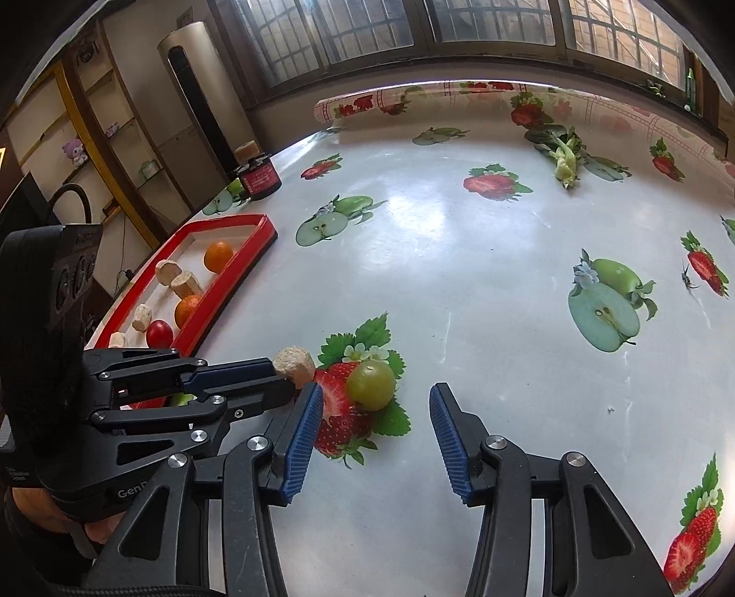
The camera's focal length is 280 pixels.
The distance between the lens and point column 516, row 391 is 137 mm.
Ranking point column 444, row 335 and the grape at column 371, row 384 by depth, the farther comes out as point column 444, row 335.
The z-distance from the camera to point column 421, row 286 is 198 mm.
